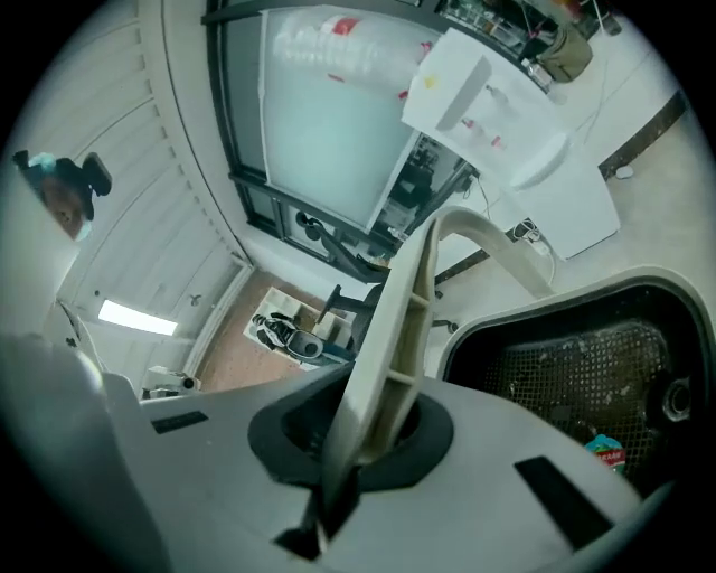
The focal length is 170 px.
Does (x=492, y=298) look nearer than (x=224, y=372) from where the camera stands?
Yes

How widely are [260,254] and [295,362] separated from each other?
6.732ft

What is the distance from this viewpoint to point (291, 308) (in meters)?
3.072

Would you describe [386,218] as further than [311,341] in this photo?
No

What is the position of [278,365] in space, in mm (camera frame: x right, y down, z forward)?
(-1464, 1524, 2777)

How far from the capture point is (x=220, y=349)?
2594 mm

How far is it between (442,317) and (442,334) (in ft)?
0.457

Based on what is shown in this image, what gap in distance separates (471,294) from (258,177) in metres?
2.436

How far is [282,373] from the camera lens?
8.993ft

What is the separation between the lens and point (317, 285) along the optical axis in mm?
2866

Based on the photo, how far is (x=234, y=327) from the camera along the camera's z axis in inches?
110.30

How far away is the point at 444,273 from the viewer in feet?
4.198

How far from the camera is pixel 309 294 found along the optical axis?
133.21 inches

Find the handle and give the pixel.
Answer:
(404, 318)

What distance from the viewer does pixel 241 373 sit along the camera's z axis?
2.544 m

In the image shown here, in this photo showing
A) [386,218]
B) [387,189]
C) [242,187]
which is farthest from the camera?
[242,187]

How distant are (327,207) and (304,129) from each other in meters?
0.798

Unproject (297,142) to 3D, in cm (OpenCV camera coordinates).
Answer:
(-50.8, -118.1, 113.9)
